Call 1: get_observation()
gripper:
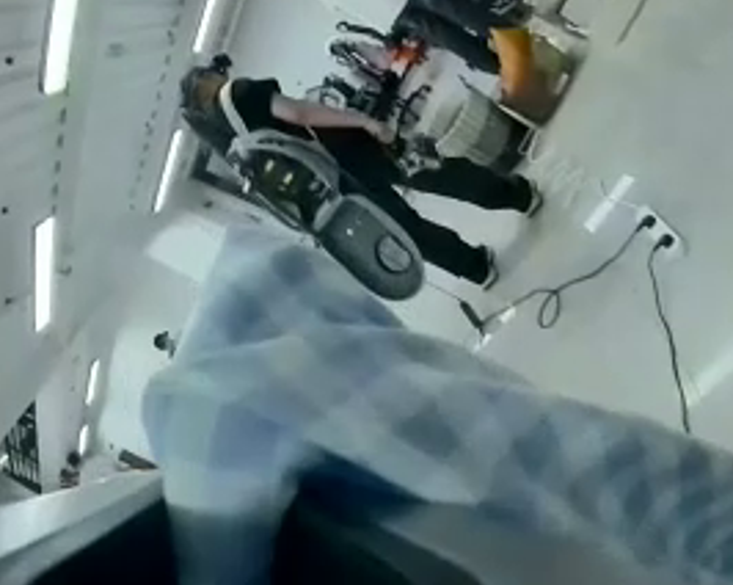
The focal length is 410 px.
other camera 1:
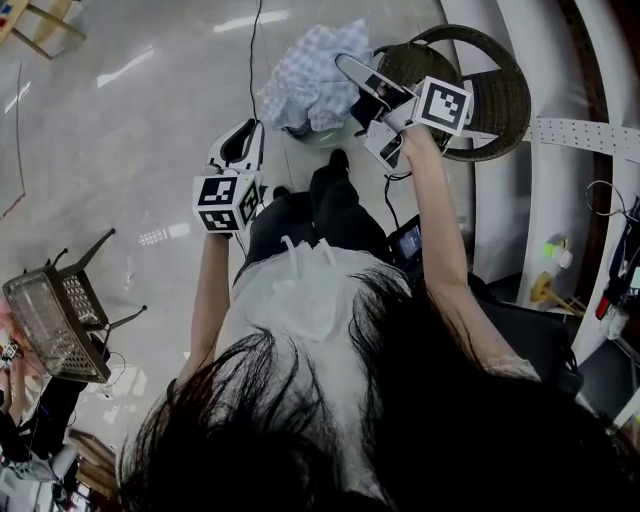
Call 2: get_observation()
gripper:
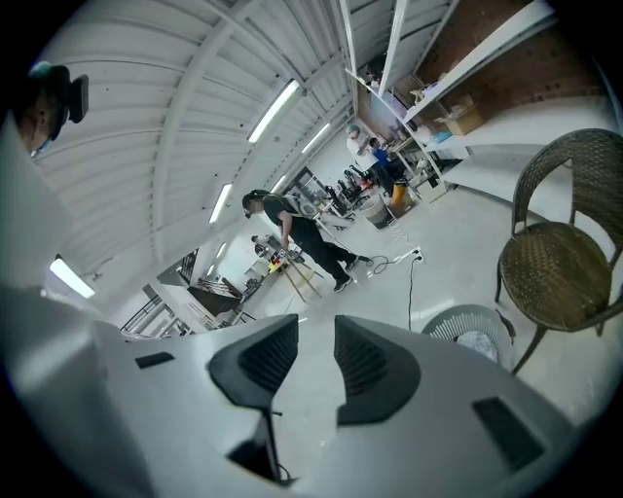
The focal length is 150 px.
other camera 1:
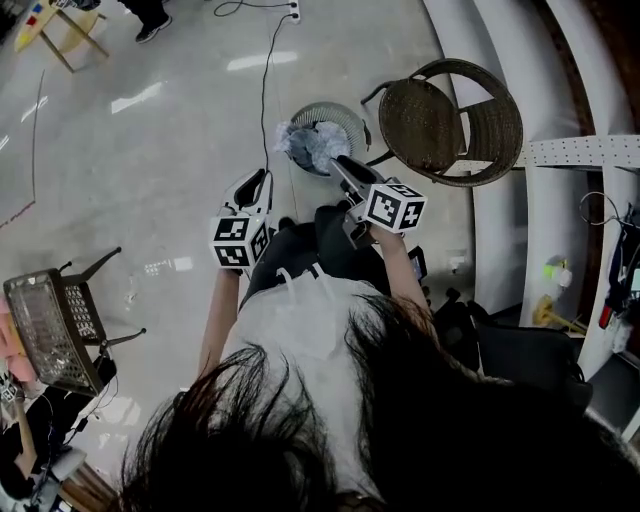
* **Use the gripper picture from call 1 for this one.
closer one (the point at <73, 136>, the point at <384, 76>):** the point at <73, 136>
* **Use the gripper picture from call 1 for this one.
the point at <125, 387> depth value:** 4.4 m
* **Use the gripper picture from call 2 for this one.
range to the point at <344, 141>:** 4.7 m
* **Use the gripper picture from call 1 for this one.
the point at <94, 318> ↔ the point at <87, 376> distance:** 0.8 m
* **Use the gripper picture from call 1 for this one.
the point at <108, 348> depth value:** 4.3 m
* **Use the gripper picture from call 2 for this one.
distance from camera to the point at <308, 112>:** 3.1 m
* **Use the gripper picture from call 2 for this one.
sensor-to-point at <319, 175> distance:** 4.9 m
